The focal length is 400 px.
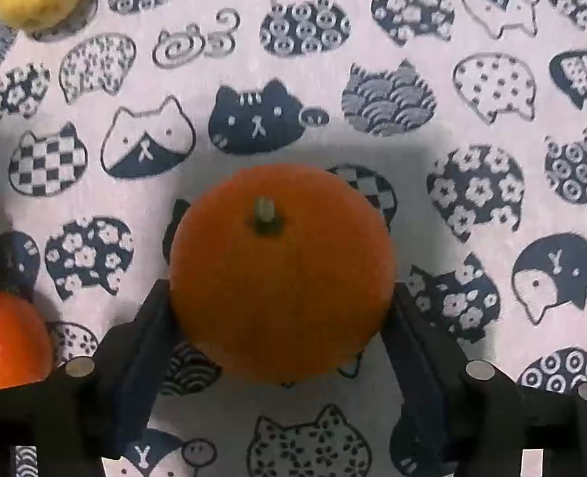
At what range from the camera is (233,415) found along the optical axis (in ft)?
0.442

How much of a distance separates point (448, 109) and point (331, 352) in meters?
0.115

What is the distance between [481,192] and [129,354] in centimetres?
13.6

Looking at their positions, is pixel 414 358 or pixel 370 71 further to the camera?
pixel 370 71

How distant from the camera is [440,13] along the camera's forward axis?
0.532ft

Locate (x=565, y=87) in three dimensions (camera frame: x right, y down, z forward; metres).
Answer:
(0.131, -0.067, 0.151)

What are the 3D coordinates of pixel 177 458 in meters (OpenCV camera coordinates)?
(-0.042, 0.083, 0.130)

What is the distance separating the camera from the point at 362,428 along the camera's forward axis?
0.131 metres

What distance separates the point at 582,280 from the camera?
0.136m

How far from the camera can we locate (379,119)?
6.21 inches

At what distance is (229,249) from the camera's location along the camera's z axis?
0.093 m

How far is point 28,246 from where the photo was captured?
149 millimetres

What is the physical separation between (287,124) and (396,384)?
109 mm

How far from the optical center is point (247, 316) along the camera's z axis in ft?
0.300

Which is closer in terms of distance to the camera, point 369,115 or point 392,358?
point 392,358

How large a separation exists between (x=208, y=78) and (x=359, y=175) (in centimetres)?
7.7

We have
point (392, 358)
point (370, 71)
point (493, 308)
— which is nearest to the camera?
point (392, 358)

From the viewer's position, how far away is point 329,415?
13.3 cm

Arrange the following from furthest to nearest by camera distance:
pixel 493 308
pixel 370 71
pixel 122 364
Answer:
pixel 370 71, pixel 493 308, pixel 122 364

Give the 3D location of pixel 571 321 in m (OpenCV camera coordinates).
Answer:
(0.113, 0.037, 0.135)

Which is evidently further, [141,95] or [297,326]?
[141,95]

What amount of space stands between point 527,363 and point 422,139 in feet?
0.330

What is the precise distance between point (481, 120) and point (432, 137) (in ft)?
0.081
